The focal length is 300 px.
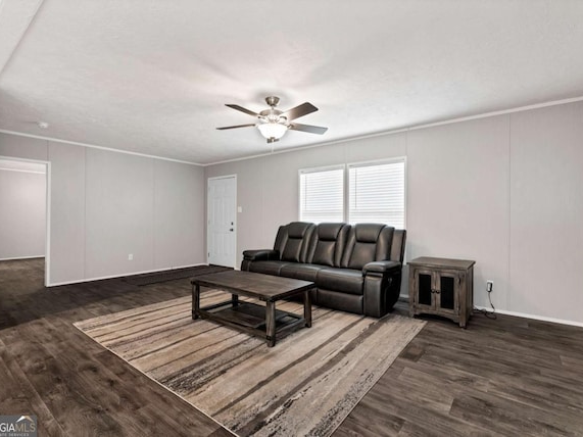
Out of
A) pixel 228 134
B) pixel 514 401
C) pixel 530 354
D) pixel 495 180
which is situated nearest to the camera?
pixel 514 401

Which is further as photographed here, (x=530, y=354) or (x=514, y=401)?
(x=530, y=354)

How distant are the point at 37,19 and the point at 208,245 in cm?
588

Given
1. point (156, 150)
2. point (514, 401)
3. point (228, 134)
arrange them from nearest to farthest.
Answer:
point (514, 401)
point (228, 134)
point (156, 150)

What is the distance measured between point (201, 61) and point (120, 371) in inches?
102

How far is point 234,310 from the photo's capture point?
3.74 meters

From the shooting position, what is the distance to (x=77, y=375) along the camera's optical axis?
2325 mm

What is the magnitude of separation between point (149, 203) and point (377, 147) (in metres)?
4.84

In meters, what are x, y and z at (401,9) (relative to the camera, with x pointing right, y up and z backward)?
(0.70, 1.32, -1.90)

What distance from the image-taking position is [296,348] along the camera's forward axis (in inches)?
109

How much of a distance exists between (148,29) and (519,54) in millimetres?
2847

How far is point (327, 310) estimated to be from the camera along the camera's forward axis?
12.7ft

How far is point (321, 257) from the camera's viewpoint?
15.2ft

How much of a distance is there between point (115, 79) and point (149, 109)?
2.73 ft

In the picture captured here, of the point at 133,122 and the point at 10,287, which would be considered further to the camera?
the point at 10,287

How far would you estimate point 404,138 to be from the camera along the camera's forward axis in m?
4.50

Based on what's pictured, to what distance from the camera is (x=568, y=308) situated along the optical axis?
331 cm

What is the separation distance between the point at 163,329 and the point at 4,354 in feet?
4.12

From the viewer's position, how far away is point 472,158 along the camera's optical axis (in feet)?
12.9

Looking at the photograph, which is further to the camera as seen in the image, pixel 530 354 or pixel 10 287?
pixel 10 287

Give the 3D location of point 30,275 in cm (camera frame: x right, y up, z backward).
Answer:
(-528, -115, -626)

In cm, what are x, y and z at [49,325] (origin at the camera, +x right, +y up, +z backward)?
(-265, -117, -339)

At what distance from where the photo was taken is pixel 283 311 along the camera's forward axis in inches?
147
